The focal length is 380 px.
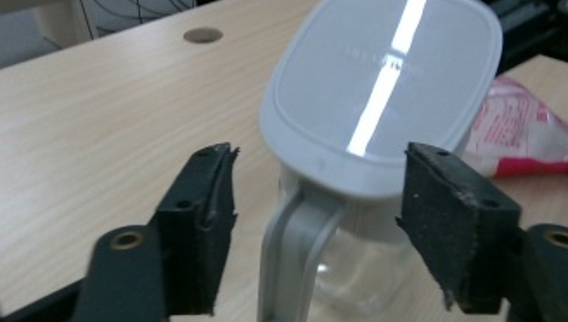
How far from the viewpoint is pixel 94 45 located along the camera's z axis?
440mm

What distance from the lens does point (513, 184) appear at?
0.930ft

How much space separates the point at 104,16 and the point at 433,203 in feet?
6.259

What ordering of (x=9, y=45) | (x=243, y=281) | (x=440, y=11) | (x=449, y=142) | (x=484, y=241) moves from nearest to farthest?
(x=484, y=241) → (x=449, y=142) → (x=440, y=11) → (x=243, y=281) → (x=9, y=45)

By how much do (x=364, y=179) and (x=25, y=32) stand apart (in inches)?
86.32

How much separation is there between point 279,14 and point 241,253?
1.307 ft

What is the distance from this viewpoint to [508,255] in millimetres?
70

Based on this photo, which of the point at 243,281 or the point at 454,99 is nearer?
the point at 454,99

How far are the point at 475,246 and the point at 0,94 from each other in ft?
1.401

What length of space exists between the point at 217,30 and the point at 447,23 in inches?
15.08

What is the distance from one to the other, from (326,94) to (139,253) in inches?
4.00

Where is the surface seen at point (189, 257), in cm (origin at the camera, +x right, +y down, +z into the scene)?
(-1.8, 1.9, 7.4)

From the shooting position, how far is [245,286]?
0.711 ft

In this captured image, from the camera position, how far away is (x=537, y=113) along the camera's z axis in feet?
0.889

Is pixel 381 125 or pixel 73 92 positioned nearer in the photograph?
pixel 381 125

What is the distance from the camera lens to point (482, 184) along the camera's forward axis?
7.8 centimetres

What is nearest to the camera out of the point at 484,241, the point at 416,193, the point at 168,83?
the point at 484,241

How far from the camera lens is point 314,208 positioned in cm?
14.2

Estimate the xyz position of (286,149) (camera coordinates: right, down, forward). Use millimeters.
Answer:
(1, -4, 139)

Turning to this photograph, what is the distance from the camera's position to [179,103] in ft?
1.161

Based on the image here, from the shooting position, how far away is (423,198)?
0.089 metres

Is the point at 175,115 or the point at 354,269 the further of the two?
the point at 175,115

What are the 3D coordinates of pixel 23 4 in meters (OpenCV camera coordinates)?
(-0.953, -0.574, 1.352)
